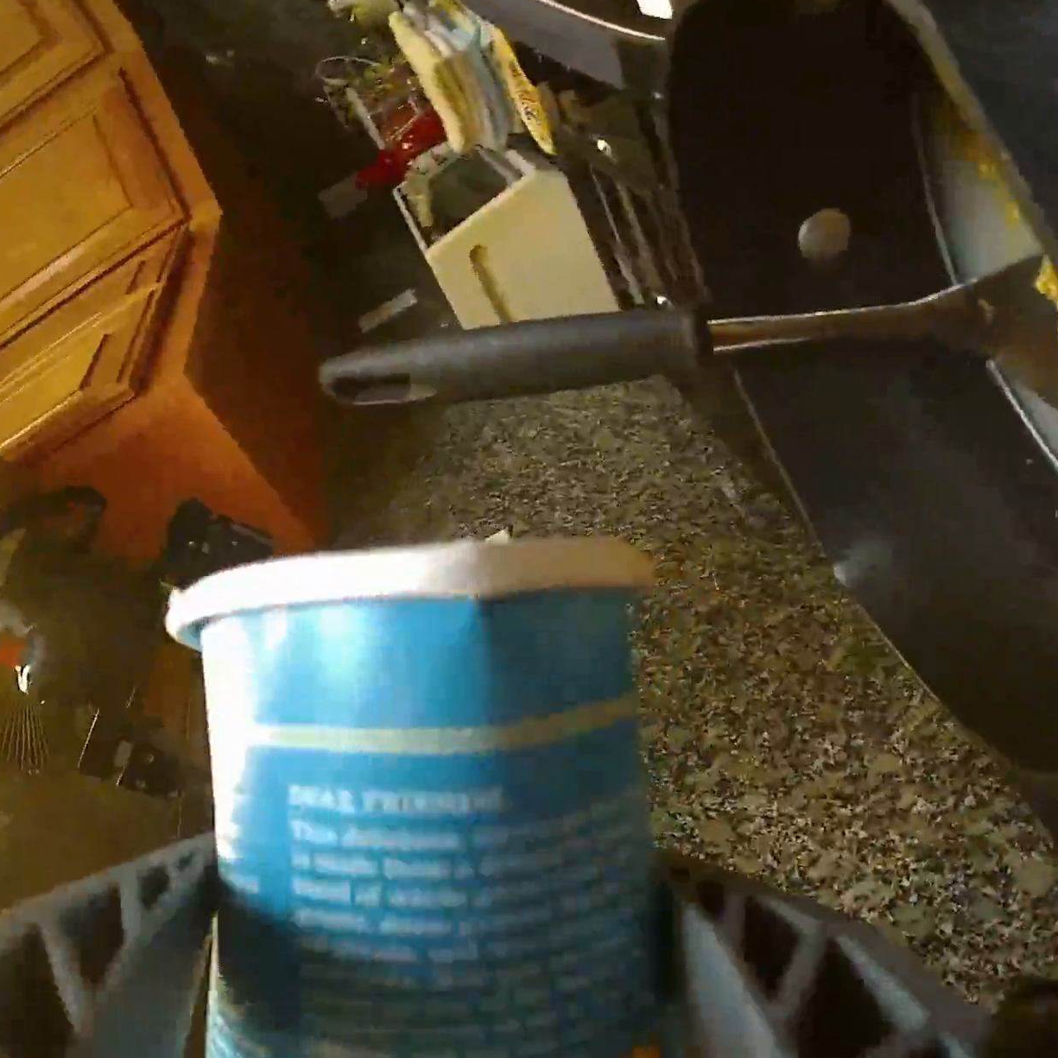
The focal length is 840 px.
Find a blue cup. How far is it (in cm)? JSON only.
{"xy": [442, 1044], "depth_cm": 8.6}
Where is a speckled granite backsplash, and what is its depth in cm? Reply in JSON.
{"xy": [803, 765], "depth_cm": 55.3}
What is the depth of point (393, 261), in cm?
158.8
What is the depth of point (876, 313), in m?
0.180
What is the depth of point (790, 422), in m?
0.208
